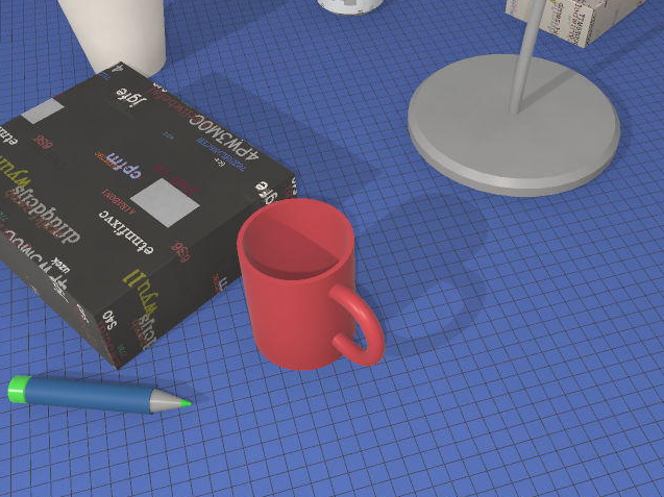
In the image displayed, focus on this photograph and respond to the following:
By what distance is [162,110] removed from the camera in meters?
0.555

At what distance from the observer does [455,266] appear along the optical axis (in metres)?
0.524

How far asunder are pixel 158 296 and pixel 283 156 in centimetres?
17.9

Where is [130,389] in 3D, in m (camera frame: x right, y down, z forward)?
(-0.115, 0.081, 0.451)

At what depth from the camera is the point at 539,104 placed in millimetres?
608

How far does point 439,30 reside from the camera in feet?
2.340

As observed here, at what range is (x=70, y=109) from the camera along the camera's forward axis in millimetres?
559

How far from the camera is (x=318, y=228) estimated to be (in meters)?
0.466

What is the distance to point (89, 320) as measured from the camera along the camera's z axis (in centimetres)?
45.1

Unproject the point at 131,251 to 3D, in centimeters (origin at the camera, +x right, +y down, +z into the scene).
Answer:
(-11.8, 0.2, 46.6)

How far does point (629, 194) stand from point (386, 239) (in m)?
0.184

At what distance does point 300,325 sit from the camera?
1.438 feet

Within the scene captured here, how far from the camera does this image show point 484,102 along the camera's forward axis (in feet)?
2.007

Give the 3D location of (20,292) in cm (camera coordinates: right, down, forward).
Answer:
(-20.6, 2.9, 52.2)

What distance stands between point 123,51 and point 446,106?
268 mm
